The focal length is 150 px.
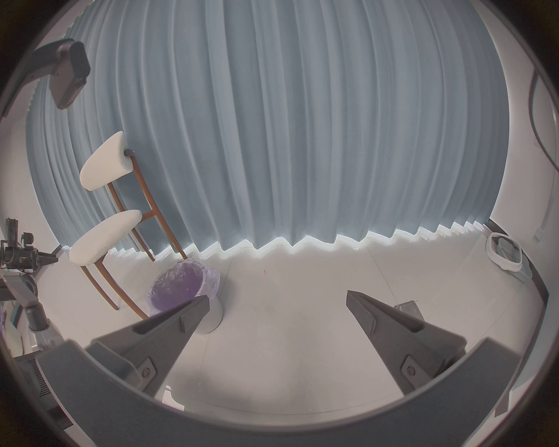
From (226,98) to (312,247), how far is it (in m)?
0.849

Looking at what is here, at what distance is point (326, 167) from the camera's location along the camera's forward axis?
2.093 feet

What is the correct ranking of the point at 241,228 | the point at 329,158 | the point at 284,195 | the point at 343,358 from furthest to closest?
the point at 241,228, the point at 284,195, the point at 329,158, the point at 343,358

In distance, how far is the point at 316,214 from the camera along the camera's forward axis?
0.813 metres

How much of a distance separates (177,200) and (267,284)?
25.15 inches

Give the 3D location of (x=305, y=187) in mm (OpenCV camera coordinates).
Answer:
(131, -185, 734)

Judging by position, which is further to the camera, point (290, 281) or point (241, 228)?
point (241, 228)

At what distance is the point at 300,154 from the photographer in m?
0.618

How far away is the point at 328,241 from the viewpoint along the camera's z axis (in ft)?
2.813

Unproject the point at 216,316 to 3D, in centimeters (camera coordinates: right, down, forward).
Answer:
(-24.9, 36.2, 51.4)

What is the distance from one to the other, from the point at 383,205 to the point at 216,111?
37.96 inches

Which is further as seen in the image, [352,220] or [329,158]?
[352,220]

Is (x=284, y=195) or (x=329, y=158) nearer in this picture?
(x=329, y=158)

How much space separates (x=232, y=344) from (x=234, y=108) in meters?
0.882

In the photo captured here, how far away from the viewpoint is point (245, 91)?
1.535 ft

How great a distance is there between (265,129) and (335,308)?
0.824 meters

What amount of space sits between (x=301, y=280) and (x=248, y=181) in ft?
1.714

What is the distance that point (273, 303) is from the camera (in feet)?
2.002

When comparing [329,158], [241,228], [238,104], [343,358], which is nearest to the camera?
[343,358]

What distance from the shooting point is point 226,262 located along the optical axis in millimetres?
855

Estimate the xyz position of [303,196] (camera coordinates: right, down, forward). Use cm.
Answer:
(12.2, -14.0, 75.4)

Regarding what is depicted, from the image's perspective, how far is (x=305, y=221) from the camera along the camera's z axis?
0.851 meters

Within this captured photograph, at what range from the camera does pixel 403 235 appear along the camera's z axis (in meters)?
0.859
